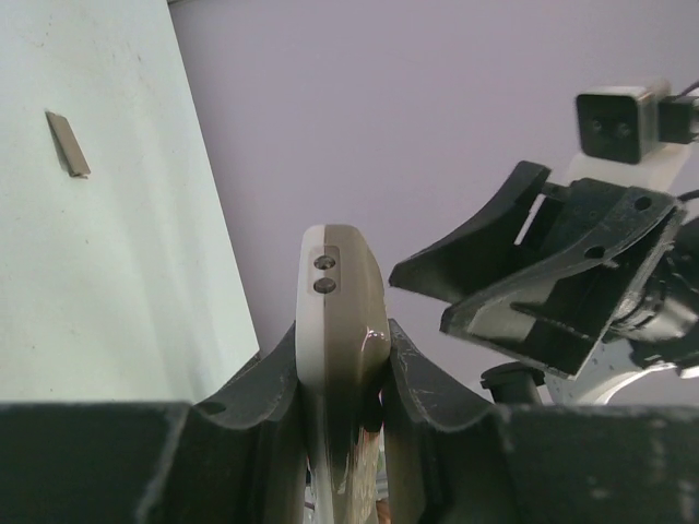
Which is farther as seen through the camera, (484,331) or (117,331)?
(117,331)

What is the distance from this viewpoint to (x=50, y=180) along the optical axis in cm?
35.4

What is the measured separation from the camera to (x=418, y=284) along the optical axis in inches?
9.84

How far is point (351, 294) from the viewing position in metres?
0.099

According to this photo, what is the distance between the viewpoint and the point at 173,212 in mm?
564

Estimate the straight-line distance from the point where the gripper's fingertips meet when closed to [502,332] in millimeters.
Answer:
96

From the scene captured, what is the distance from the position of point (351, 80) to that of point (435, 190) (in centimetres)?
25.8

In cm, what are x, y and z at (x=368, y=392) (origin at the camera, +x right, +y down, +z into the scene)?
(0.4, 2.9, 9.8)

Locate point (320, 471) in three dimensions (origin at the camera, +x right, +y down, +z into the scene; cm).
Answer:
(-0.8, 5.0, 10.3)

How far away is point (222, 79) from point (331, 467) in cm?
84.6

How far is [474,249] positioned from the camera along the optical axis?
25.7 centimetres

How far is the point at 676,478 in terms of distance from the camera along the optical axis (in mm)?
30

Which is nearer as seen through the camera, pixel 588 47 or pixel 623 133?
pixel 623 133

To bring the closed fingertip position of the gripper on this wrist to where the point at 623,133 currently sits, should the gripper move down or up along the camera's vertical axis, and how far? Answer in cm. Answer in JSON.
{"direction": "up", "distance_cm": 9.1}

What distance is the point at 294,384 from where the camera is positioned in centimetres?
9.0

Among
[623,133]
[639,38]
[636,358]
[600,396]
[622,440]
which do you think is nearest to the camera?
[622,440]

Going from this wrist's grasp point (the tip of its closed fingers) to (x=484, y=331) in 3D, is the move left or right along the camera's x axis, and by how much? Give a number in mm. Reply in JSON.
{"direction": "right", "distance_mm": 64}

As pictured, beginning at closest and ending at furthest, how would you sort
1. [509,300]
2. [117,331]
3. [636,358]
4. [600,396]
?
[509,300] < [636,358] < [117,331] < [600,396]

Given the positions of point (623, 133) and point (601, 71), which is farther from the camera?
point (601, 71)

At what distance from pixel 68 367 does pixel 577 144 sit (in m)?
0.830

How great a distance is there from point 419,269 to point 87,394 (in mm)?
287

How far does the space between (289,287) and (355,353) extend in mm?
755

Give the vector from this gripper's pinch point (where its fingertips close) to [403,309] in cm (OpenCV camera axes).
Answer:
(9.9, 6.7, 67.3)

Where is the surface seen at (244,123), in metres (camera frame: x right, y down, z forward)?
(-0.208, -0.270, 0.810)

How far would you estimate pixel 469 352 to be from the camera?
822mm

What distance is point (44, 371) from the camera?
30.3 centimetres

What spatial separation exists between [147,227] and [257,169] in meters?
0.357
